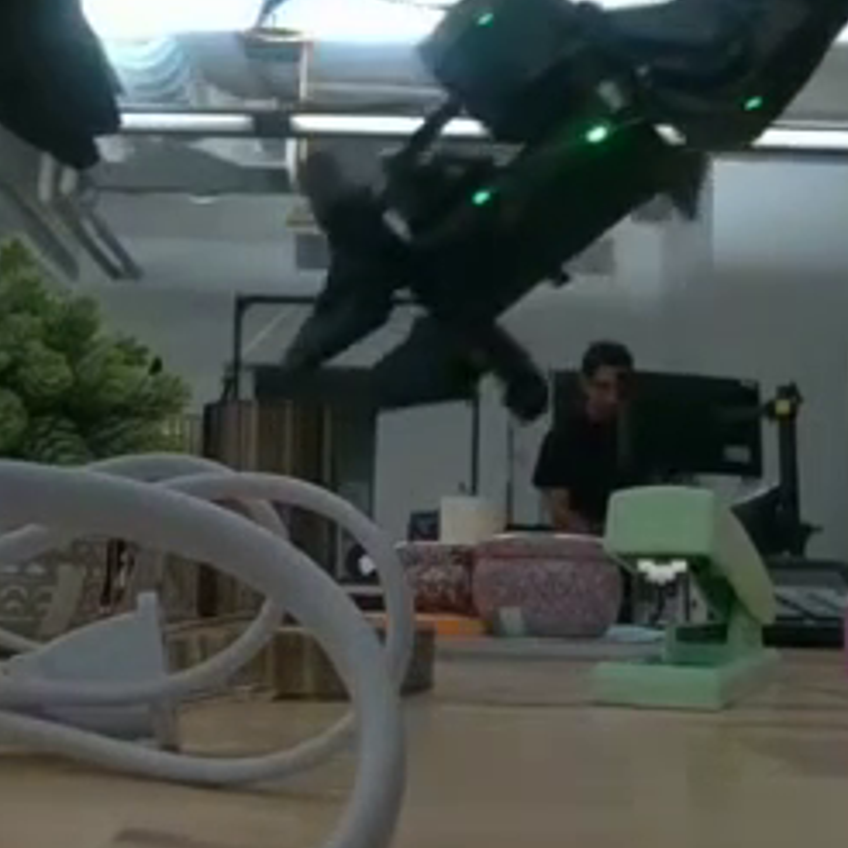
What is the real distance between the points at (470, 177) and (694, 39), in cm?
12.2
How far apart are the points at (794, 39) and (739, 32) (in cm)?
2.4
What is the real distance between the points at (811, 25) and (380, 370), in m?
0.258
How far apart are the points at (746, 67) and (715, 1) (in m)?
0.032
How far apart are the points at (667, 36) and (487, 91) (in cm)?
9.1
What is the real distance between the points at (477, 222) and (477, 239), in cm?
0.8
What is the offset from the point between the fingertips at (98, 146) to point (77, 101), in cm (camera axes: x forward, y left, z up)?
-2.1, 0.2, 1.0
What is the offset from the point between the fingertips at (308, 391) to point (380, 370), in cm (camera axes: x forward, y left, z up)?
0.7, -3.8, 1.2
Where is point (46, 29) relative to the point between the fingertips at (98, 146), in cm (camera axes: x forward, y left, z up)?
-2.8, 1.1, 3.2
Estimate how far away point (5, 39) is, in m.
0.379
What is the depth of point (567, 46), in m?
0.530
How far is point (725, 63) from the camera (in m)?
0.480
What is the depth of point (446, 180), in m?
0.562
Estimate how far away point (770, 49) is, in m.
0.480
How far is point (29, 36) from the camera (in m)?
0.382
